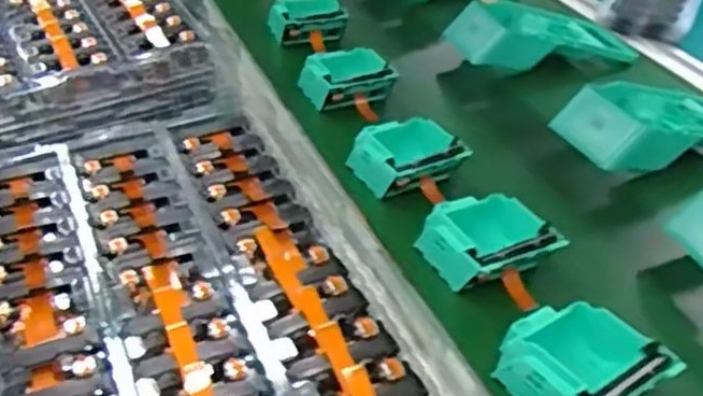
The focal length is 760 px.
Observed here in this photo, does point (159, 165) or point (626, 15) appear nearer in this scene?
point (159, 165)

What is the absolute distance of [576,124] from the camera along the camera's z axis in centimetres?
69.5

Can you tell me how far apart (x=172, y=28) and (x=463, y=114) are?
0.300 meters

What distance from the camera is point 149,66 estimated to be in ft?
2.100

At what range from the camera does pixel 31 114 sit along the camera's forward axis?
0.602 meters

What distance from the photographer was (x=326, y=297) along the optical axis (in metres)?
0.485

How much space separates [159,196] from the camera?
0.558 meters

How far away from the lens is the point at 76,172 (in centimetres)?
56.9

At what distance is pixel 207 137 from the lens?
628 mm

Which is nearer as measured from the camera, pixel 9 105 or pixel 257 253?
pixel 257 253

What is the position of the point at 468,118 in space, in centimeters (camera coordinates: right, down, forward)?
(11.2, -7.9, 78.0)

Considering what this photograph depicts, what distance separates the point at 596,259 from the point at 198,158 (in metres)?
0.318

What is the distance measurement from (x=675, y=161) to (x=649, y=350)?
0.889 ft

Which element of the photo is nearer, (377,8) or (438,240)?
(438,240)

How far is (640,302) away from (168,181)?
1.166ft

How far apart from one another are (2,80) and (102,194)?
0.153m

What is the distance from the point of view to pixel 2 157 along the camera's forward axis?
592mm

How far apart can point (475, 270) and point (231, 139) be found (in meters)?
0.226

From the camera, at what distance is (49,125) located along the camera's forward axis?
60.8 centimetres

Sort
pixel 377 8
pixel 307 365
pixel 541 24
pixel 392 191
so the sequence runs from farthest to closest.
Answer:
pixel 377 8 → pixel 541 24 → pixel 392 191 → pixel 307 365

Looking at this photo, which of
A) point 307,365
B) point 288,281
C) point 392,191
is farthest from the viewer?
point 392,191

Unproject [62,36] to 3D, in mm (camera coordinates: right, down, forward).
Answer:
(-265, -149, 663)

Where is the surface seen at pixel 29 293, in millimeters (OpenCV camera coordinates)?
(-210, 63, 471)
